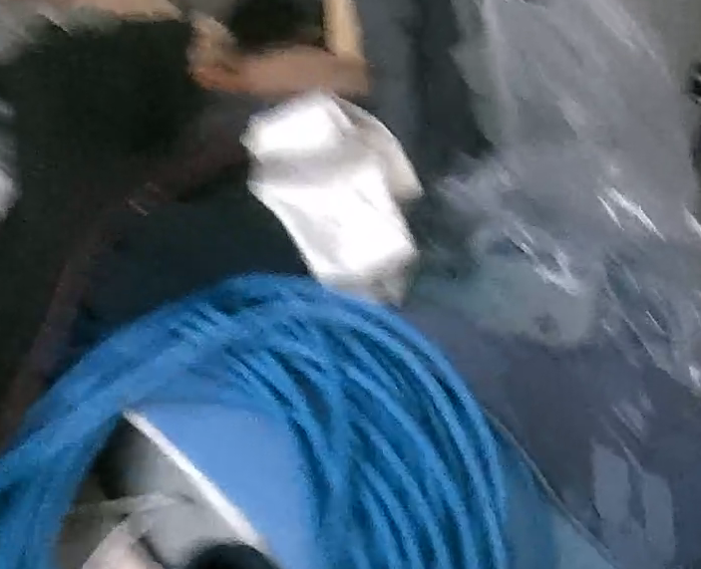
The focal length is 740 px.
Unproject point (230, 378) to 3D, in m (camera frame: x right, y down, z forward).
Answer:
(-0.058, 0.046, 0.360)

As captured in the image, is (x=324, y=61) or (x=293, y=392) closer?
(x=293, y=392)

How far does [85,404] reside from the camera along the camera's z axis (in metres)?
0.37

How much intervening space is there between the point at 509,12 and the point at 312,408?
49.7cm

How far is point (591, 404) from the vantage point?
38.8cm

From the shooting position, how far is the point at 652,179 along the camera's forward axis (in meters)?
0.63

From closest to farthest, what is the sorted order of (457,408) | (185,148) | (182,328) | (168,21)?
(457,408), (182,328), (185,148), (168,21)

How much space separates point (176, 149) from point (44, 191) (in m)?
0.08

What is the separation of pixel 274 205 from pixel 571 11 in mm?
423

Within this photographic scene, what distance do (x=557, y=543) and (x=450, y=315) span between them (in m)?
0.13

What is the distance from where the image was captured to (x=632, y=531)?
1.128 ft

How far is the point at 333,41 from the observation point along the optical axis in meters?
0.79

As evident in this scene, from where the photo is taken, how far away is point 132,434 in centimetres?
39.1

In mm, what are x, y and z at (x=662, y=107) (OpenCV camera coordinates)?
(306, -183, 669)

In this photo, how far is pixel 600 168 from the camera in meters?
0.62

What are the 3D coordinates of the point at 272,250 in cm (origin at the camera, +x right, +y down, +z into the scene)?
(-3.9, -1.8, 38.4)

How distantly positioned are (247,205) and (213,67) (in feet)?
0.98

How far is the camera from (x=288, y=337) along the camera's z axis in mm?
351

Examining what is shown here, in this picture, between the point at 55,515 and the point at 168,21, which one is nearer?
the point at 55,515

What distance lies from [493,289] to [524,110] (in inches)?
11.48

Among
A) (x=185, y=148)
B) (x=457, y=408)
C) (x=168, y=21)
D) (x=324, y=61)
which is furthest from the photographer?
(x=324, y=61)

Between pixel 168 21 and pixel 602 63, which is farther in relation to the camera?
pixel 602 63

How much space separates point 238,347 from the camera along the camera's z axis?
36.2 centimetres
